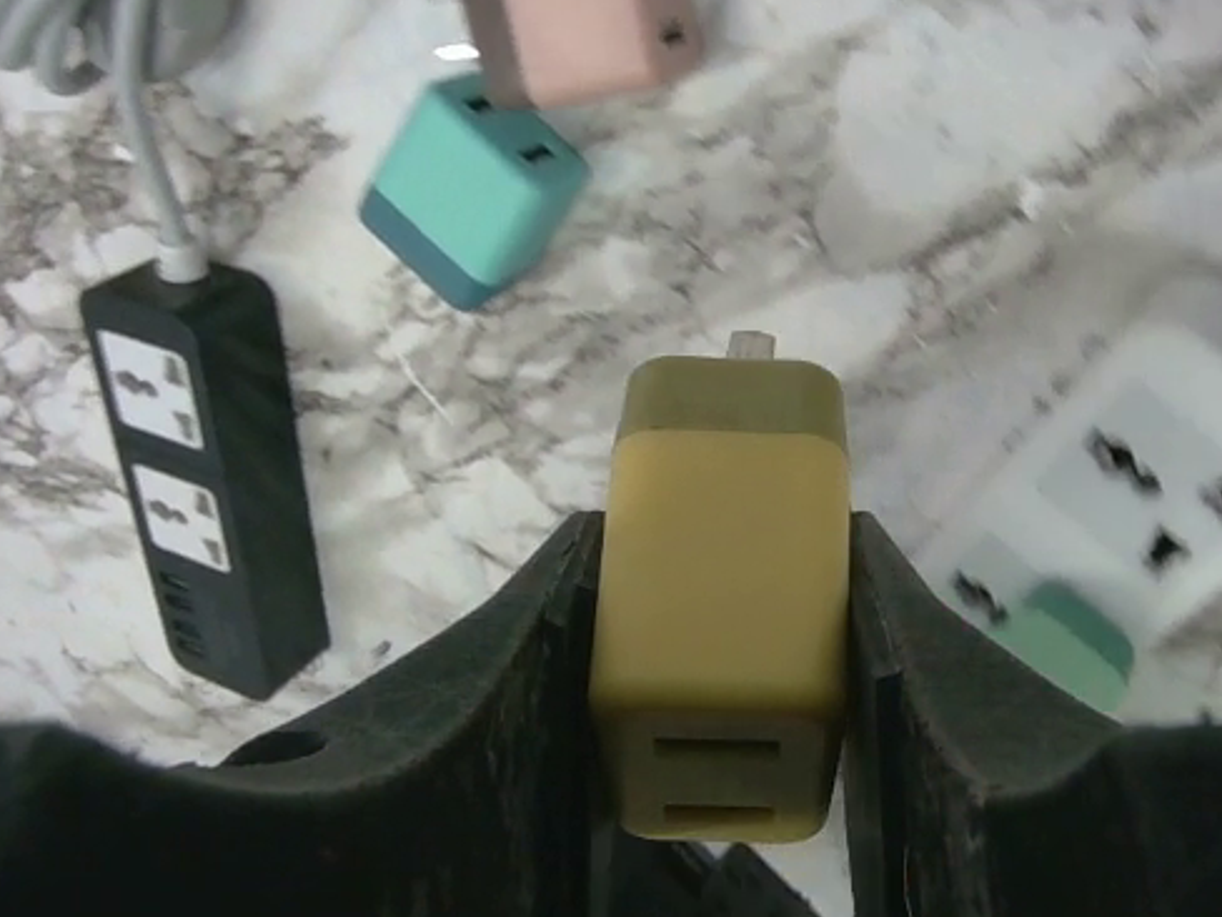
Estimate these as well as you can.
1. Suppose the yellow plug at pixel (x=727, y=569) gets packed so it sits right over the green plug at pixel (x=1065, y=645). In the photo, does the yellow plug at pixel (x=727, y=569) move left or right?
right
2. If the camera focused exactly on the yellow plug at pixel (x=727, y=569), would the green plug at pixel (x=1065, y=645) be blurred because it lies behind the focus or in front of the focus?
behind the focus
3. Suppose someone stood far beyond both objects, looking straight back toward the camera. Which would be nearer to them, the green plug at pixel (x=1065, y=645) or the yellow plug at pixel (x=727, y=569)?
the green plug
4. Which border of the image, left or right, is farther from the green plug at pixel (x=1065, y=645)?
left
